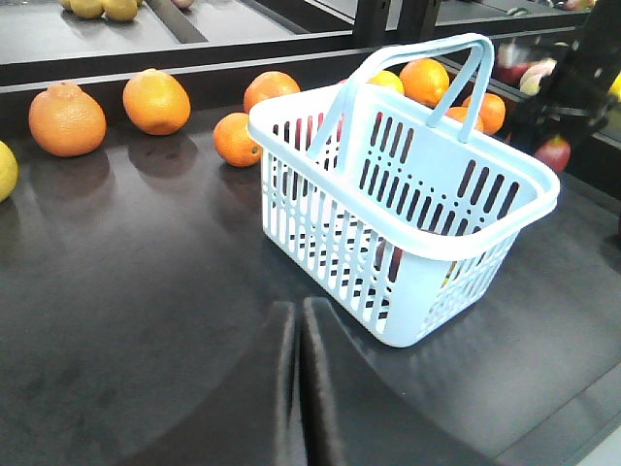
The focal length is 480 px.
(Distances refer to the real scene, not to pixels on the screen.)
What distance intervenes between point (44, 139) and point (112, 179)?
0.10 metres

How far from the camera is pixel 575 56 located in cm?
51.8

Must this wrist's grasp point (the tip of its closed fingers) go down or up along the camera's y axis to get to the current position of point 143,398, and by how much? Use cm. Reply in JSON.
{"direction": "down", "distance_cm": 11.8}

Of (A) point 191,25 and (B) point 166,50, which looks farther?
(A) point 191,25

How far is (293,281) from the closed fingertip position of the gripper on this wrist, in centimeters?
39.6

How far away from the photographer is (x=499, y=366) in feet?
1.49

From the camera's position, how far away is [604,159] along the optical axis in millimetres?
726

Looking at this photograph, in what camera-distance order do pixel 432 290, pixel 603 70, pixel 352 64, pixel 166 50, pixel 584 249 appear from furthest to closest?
pixel 352 64 → pixel 166 50 → pixel 584 249 → pixel 603 70 → pixel 432 290

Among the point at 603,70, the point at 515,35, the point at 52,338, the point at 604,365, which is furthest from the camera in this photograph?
the point at 515,35

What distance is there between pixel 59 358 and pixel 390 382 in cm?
28.2

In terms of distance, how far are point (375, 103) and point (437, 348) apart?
28.4cm

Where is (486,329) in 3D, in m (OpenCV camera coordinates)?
(0.189, 0.116, 0.487)

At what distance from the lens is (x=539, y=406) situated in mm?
423

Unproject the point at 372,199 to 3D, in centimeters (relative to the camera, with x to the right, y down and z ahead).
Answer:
(9.6, -1.7, 62.0)

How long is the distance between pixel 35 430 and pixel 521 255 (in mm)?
528

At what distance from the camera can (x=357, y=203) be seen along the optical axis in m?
0.38

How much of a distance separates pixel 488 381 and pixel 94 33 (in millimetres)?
1025

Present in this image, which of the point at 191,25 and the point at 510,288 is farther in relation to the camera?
the point at 191,25

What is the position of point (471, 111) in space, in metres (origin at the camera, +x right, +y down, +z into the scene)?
(0.172, -0.100, 0.481)

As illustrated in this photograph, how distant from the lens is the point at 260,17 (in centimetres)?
129.2

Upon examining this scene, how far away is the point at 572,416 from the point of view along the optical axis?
0.41 m

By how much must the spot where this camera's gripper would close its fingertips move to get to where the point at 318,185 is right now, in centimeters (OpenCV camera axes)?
(1.8, -5.3, 29.2)

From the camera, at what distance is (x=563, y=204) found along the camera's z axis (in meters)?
0.69

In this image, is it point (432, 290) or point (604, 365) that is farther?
point (604, 365)

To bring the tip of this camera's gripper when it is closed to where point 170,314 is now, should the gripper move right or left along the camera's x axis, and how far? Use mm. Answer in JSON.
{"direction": "left", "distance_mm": 120}

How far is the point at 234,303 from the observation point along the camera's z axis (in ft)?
1.58

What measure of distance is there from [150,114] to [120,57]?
0.608ft
